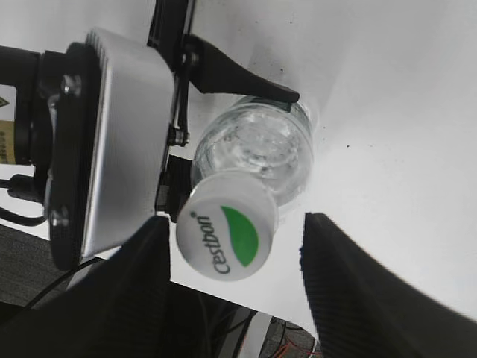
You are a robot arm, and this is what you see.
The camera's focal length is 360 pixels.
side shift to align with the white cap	3 mm left
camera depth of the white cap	111 mm
